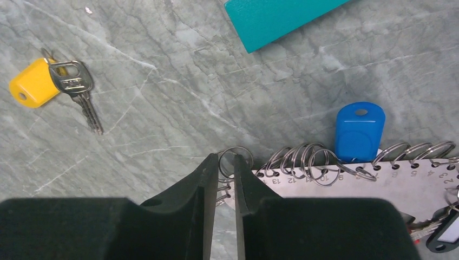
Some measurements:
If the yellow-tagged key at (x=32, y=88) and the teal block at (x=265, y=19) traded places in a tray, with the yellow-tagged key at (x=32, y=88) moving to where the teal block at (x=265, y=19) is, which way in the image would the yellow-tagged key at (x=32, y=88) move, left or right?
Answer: Right
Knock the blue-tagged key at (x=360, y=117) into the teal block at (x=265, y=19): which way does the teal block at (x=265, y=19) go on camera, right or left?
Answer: Left
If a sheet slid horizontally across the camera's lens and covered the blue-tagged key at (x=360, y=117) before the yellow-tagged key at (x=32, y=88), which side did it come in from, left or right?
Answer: Right
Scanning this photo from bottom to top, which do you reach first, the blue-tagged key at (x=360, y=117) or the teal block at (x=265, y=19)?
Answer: The blue-tagged key
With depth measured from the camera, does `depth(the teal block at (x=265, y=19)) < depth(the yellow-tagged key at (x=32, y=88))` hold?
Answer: Yes
